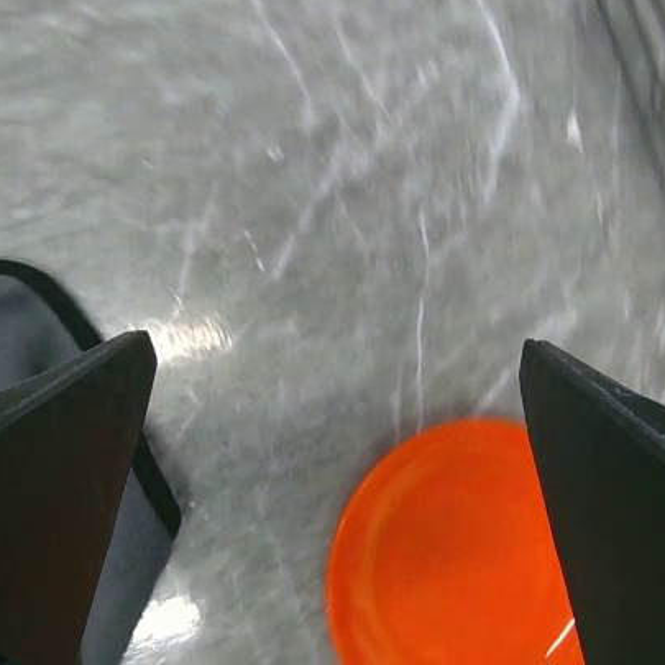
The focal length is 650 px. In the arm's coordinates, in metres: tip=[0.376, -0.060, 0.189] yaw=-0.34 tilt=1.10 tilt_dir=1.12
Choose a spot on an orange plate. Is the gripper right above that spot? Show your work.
Orange plate: pixel (445, 575)
Going straight down, the gripper lands at: (276, 381)
Gap right in the image ≈ 0.086 m
Gap up in the image ≈ -0.094 m
Image right, in the arm's axes = (cos(yaw), sin(yaw)) = (cos(-0.34), sin(-0.34)) = (0.943, -0.333)
Image up, in the arm's axes = (-sin(yaw), cos(yaw)) = (0.333, 0.943)
Move = gap right * image right + gap up * image up = 0.086 * (0.943, -0.333) + (-0.094) * (0.333, 0.943) = (0.050, -0.117) m
Goal = tip + move = (0.376, -0.060) + (0.050, -0.117) = (0.426, -0.177) m
Length of the move = sqrt(0.050^2 + (-0.117)^2) = 0.127 m
Lined up (within 0.02 m)? 0.127 >= 0.02, so no
